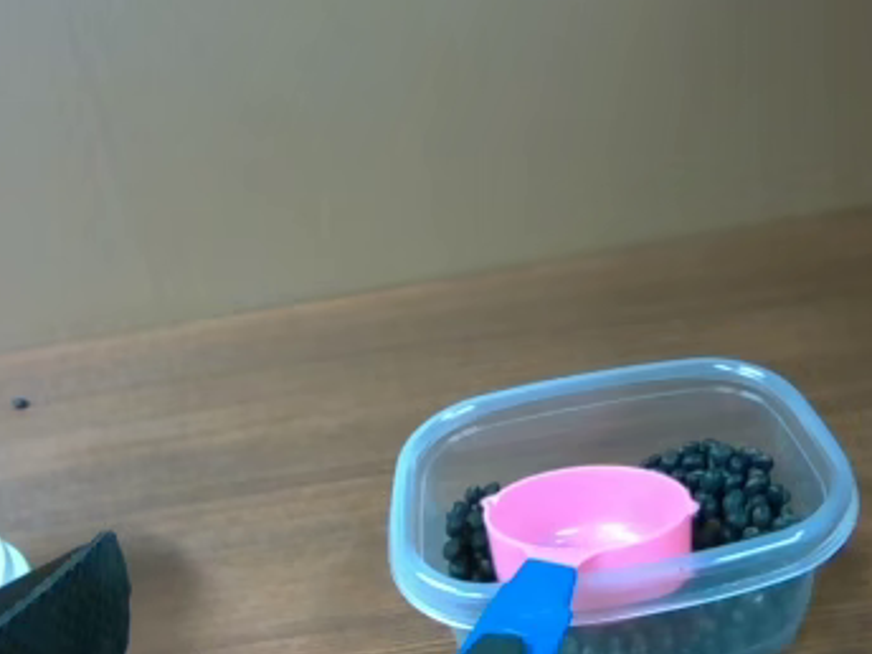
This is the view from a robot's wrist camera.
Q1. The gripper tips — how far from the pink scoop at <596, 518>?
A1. Looks like 8.4 in.

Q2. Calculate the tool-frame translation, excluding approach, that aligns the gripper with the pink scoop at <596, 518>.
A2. Move the gripper 0.9 in right and 5.1 in down.

